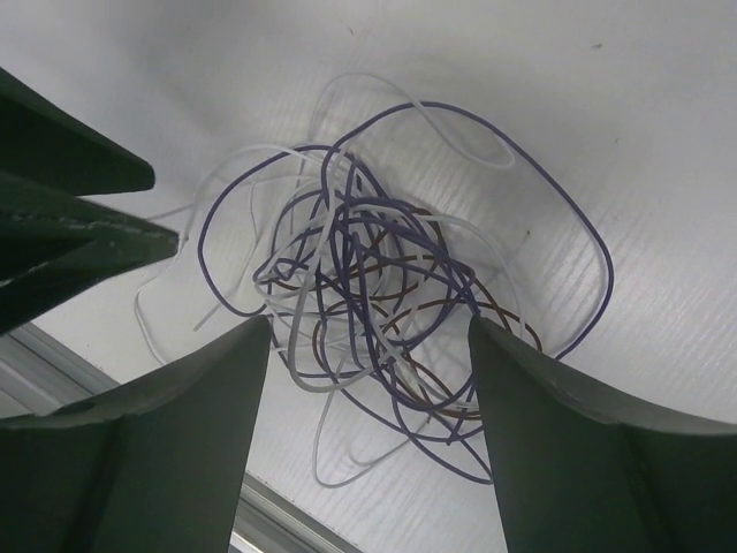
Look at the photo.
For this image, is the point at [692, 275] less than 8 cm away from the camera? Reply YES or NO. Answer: NO
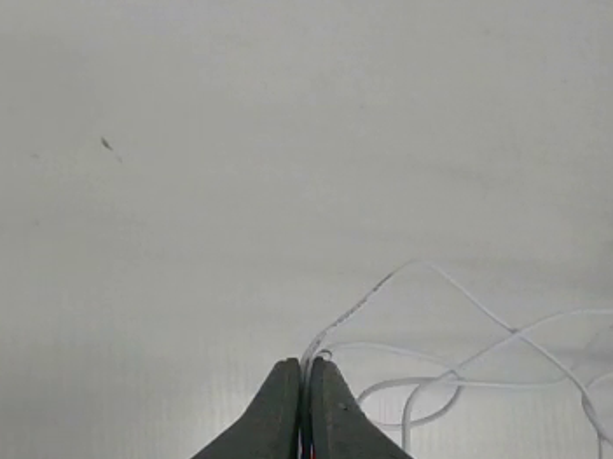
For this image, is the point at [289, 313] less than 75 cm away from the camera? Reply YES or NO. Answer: YES
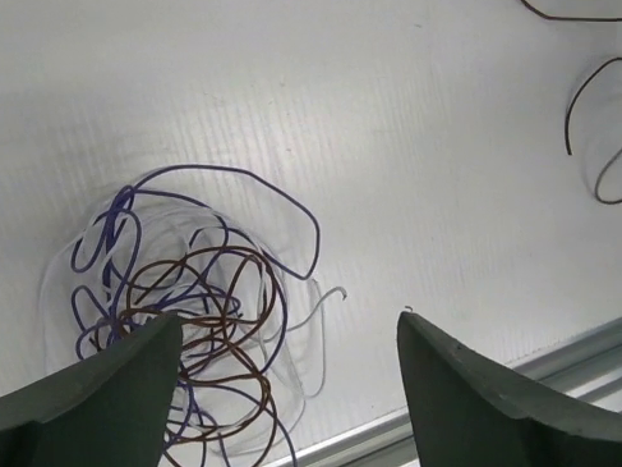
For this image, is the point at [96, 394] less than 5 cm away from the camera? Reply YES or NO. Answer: NO
